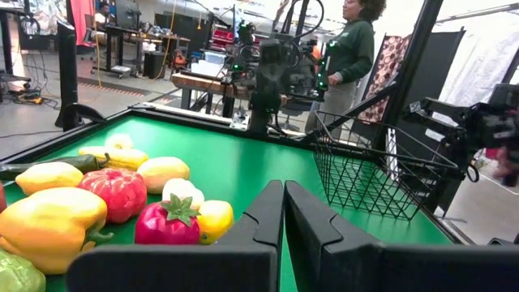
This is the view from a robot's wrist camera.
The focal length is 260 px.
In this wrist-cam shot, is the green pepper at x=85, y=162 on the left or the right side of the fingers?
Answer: Left.
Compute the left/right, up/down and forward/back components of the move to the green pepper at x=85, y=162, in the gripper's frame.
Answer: Left by 28.0 cm, down by 10.1 cm and forward by 26.9 cm.
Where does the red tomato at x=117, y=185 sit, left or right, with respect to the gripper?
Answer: Left.
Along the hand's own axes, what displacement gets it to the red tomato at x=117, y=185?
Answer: Left by 18.9 cm, down by 9.9 cm and forward by 19.3 cm.
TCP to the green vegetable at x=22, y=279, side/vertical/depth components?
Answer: Left by 19.8 cm, down by 11.1 cm and forward by 6.0 cm.
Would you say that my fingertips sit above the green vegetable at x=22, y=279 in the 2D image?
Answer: Yes.
